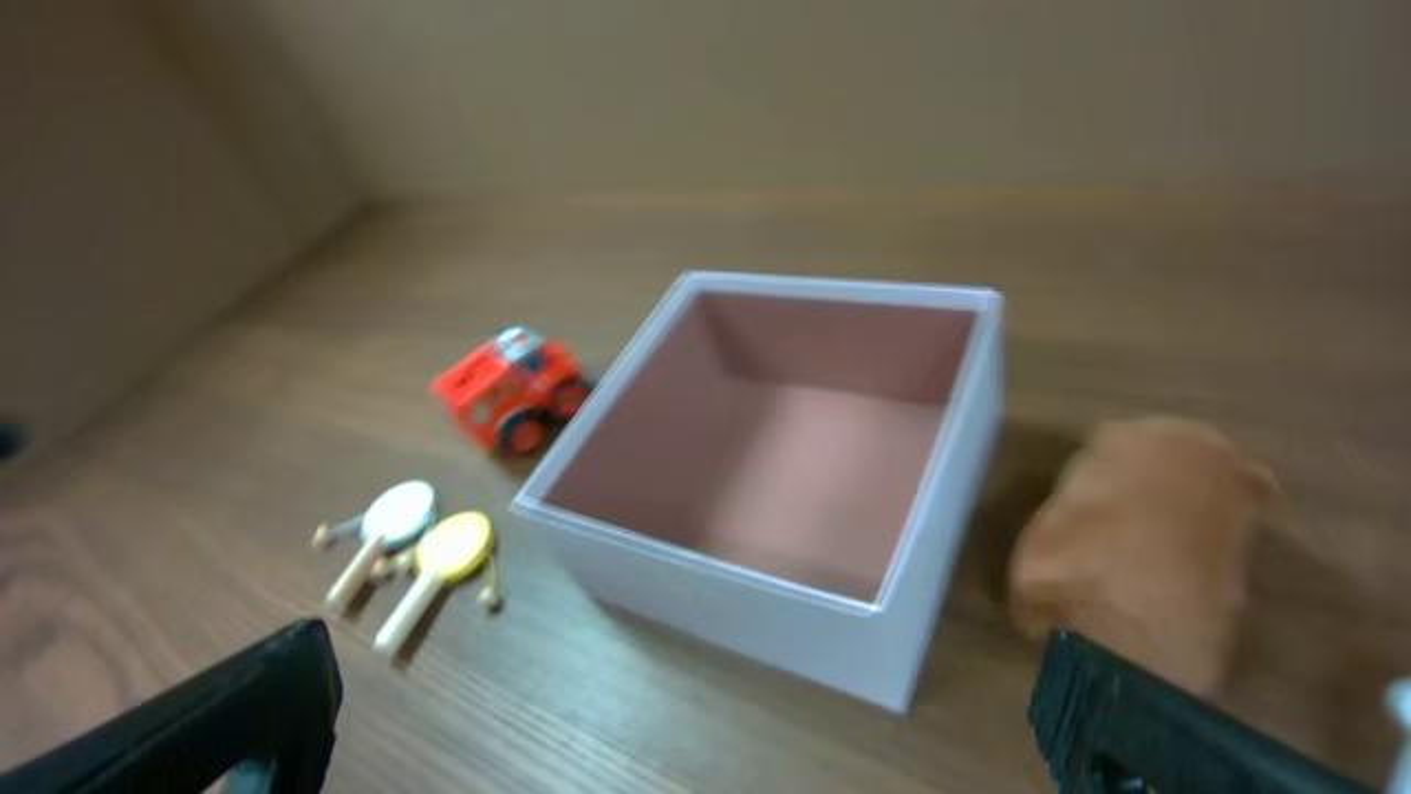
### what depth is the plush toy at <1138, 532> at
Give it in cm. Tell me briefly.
The camera is separated from the plush toy at <1138, 532> by 26.5 centimeters.

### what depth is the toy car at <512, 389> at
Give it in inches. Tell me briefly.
Relative to the camera, the toy car at <512, 389> sits at a depth of 19.6 inches.

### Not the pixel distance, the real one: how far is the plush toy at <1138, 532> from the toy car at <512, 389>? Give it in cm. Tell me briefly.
The distance from the plush toy at <1138, 532> to the toy car at <512, 389> is 37.9 centimeters.

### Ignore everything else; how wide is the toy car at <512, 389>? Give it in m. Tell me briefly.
The estimated width of the toy car at <512, 389> is 0.093 meters.

